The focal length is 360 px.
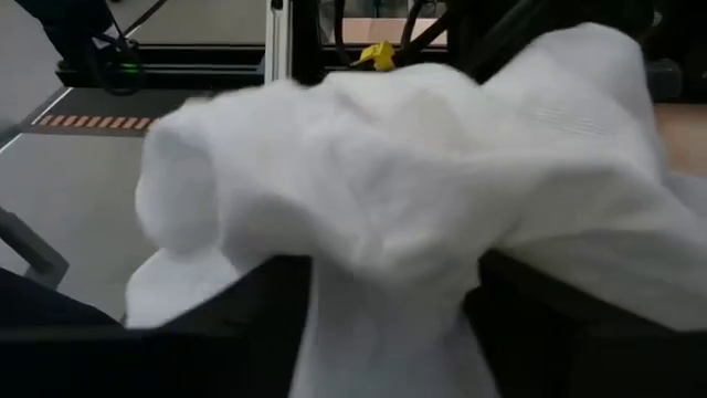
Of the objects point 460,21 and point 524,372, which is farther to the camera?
point 460,21

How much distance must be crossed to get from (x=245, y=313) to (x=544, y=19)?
153 mm

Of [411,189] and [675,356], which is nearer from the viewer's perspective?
[675,356]

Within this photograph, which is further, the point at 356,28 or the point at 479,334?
the point at 356,28

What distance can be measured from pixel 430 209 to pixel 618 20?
4.94 inches

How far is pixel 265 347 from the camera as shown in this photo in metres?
0.07

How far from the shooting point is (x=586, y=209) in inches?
3.62

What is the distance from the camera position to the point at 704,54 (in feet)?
1.03

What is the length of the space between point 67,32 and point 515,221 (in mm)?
461

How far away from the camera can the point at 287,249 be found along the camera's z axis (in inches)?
3.71

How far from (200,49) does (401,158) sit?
0.39 m

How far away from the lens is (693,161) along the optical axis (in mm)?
299

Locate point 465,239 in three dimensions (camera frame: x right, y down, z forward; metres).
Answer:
(0.029, 0.010, 0.090)

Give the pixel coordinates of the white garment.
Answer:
(387, 276)

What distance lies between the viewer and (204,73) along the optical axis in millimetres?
372

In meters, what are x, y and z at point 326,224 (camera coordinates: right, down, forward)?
(-0.006, 0.006, 0.089)

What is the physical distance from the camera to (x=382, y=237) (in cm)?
9.1

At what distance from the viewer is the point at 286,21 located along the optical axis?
30.3 cm
